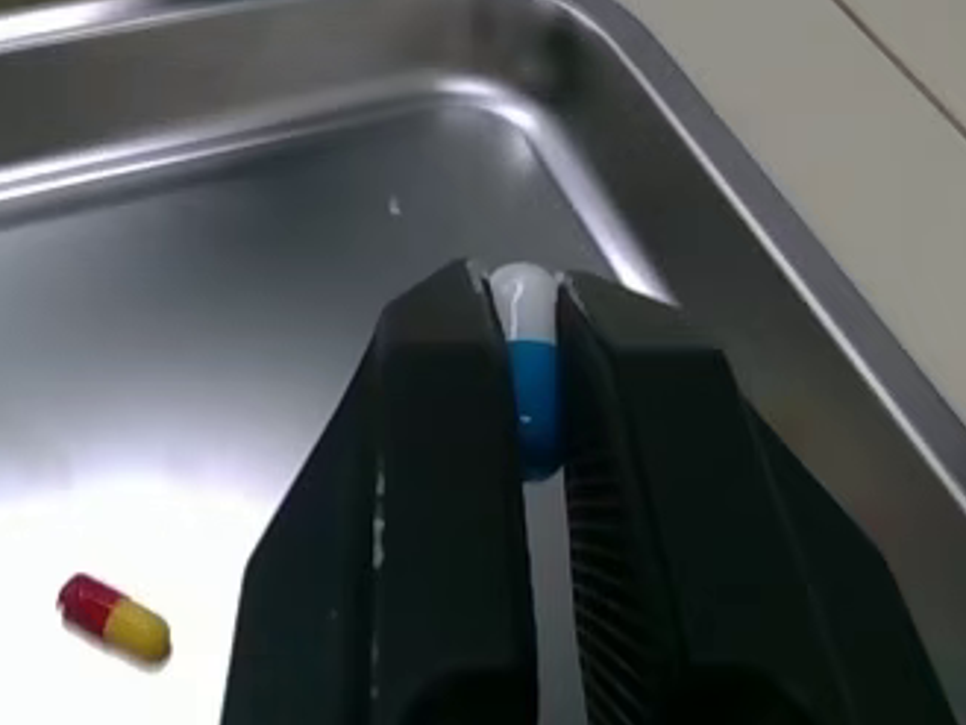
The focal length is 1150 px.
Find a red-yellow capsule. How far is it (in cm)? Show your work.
Position in the image: (101, 611)
Endpoints: (63, 593), (169, 645)
Span in pixels = sqrt((169 - 63)**2 + (645 - 593)**2) = 118 px
Real span ~ 1.9 cm
Depth = focal length * real span / span in pixels = 1150 * 1.9 / 118 = 18.5 cm
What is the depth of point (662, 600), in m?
0.062
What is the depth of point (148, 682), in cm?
18.1
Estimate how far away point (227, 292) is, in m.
0.232
